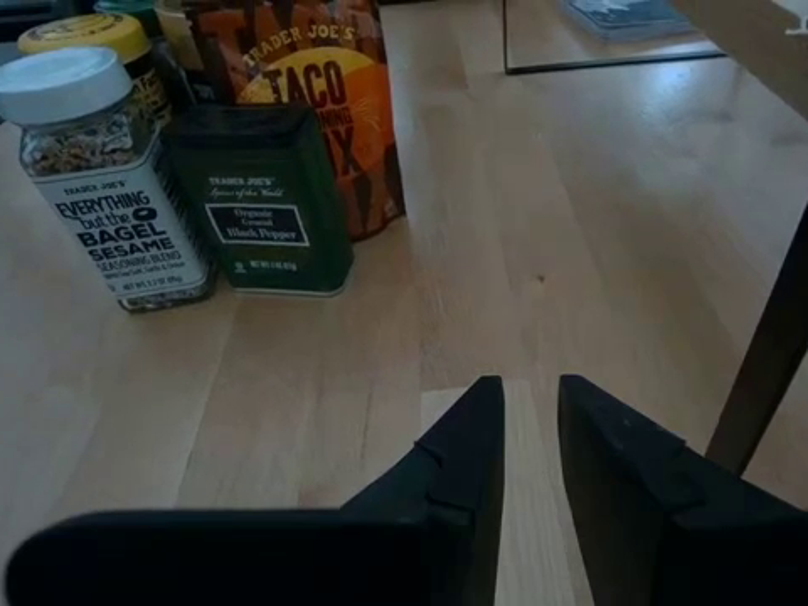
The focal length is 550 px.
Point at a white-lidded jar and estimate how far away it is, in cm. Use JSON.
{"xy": [91, 159], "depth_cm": 20.7}
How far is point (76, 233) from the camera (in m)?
0.226
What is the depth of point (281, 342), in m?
0.243
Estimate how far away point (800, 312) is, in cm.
8.2
